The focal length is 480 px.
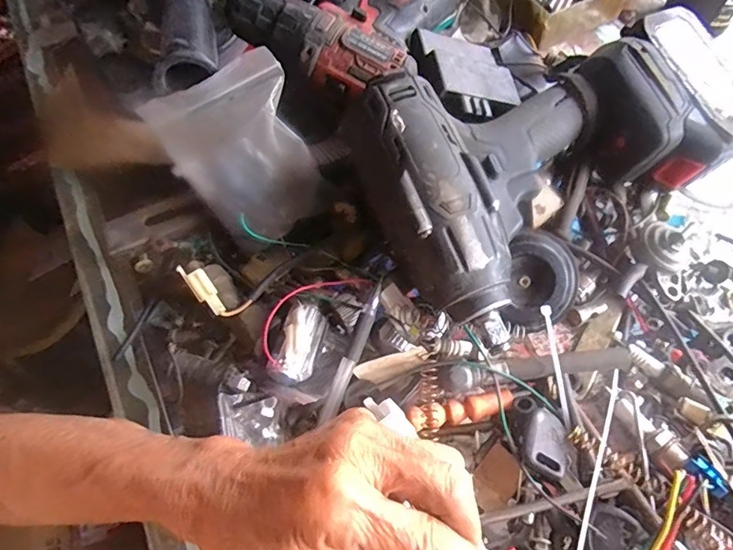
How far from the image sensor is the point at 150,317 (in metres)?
0.34

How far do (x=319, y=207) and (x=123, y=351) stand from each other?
168 millimetres

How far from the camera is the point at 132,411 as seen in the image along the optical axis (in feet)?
1.06

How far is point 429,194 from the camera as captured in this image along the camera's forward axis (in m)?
0.27

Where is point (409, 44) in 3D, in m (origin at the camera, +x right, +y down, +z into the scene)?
(0.034, -0.181, 0.374)

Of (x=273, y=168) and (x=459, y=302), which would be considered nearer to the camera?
(x=459, y=302)

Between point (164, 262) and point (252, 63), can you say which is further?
point (164, 262)

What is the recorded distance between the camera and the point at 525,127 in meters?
0.31

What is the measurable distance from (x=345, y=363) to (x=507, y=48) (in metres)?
0.30

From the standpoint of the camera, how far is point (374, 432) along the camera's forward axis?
212 mm

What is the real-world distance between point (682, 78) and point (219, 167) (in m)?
0.31

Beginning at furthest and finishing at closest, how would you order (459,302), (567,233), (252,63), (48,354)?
(48,354) > (567,233) > (252,63) > (459,302)

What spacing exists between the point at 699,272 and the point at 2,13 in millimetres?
1365

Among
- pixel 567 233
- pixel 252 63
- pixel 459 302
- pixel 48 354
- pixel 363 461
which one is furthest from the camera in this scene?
pixel 48 354

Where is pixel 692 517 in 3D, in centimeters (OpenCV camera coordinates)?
(17.9, 13.3, 25.7)

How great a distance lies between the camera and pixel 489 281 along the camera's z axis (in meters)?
0.27

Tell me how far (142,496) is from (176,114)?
240mm

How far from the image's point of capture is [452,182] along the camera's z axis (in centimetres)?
27.1

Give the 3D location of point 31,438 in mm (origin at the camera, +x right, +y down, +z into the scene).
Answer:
(-187, 91, 271)

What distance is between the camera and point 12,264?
103.9 cm

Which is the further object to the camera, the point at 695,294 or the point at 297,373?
the point at 695,294

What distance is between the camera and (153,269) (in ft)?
1.18

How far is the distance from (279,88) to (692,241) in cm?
31.8
